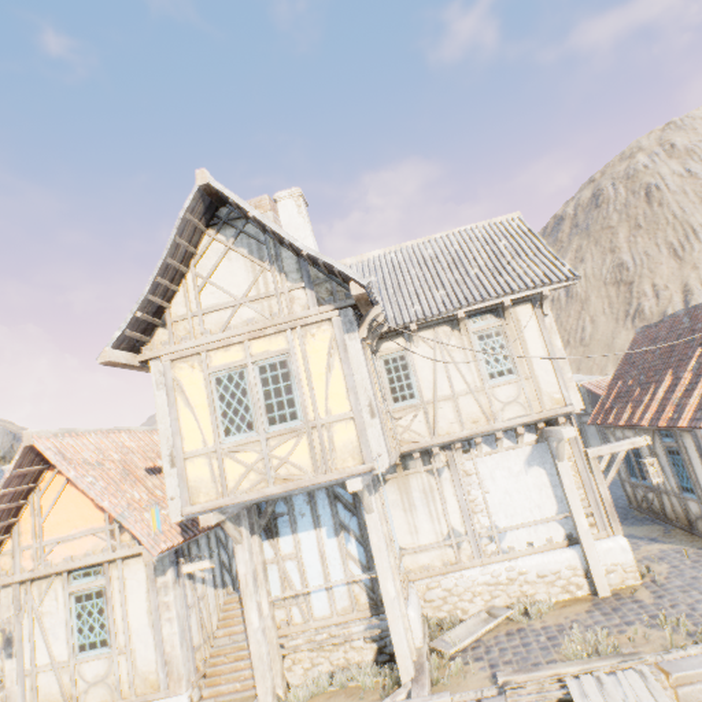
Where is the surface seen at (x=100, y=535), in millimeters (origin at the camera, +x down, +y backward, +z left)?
(4078, -10224, 5556)

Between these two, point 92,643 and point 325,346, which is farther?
point 92,643

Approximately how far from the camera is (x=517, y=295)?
34.7 feet

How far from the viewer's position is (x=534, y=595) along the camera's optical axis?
10.2 metres

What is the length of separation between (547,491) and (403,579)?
13.2 feet

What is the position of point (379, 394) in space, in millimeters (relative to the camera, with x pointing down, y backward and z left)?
(872, -9084, -589)

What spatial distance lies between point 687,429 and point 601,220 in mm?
77441

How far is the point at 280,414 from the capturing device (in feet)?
27.0

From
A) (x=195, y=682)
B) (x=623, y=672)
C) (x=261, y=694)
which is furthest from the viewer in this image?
(x=195, y=682)

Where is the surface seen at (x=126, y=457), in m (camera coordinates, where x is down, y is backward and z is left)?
(2.70, -11.69, 5.75)

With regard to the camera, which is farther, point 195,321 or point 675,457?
point 675,457

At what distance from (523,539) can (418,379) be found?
456cm

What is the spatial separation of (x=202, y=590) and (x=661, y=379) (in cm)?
1398

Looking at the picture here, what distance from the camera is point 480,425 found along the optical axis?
1060 centimetres

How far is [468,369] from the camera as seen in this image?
10.8 metres

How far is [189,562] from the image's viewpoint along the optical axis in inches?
399

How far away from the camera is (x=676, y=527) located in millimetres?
12422

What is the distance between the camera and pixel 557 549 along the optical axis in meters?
10.4

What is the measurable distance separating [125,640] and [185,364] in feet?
20.8

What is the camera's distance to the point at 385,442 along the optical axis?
8.16 m

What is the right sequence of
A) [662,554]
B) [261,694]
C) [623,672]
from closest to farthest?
[623,672] < [261,694] < [662,554]

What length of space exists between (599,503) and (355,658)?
6537 mm

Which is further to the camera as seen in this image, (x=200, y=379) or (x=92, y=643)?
(x=92, y=643)
